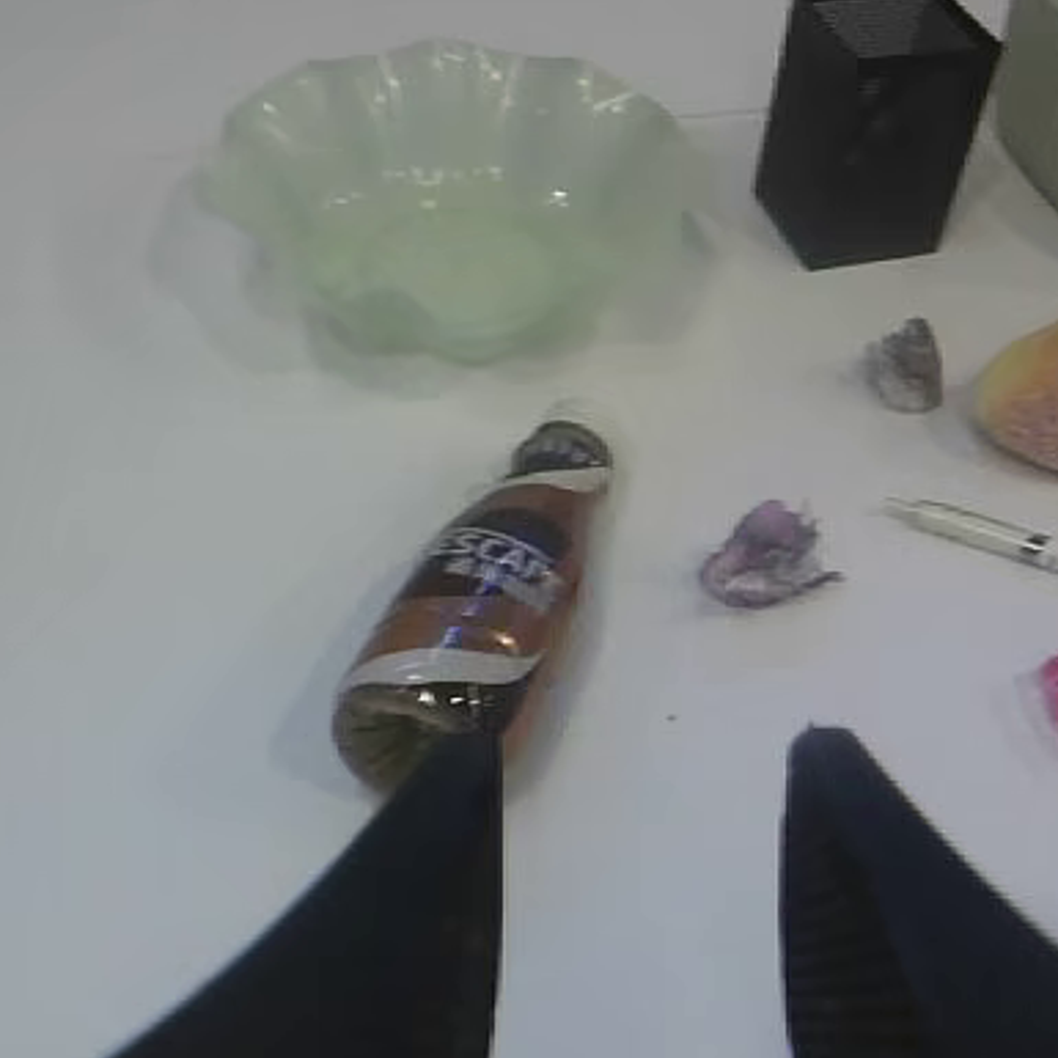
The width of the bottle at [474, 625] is 51 mm.
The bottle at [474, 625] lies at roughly 404 mm from the camera.
